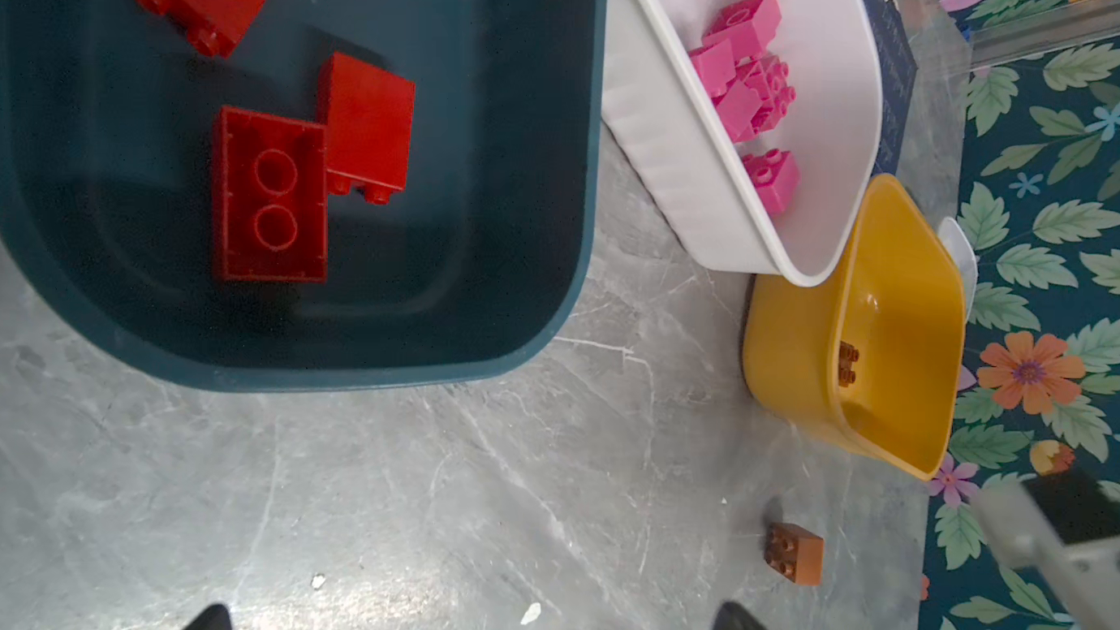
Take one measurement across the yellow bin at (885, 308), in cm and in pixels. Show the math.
Real size ≈ 16.2 cm
Opposite edges: (838, 444), (881, 176)
Size in pixels = sqrt((881 - 838)^2 + (444 - 176)^2) = 271 px
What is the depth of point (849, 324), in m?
0.471
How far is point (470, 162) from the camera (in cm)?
23.0
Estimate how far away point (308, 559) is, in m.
0.206
